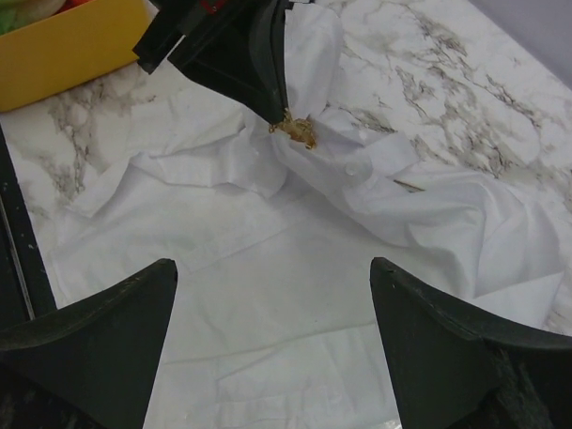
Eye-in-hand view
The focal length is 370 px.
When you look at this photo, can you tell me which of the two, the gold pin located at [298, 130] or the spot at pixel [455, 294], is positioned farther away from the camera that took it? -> spot at pixel [455, 294]
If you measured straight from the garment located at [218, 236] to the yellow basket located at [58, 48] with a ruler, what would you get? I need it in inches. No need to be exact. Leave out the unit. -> 13
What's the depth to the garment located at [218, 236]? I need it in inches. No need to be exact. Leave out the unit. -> 17
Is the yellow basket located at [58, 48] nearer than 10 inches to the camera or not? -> no
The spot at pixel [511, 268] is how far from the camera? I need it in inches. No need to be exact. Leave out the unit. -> 16
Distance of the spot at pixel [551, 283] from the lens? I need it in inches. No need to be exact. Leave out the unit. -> 15
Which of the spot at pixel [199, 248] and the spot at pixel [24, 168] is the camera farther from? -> spot at pixel [24, 168]
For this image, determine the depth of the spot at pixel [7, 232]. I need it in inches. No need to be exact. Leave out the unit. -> 19
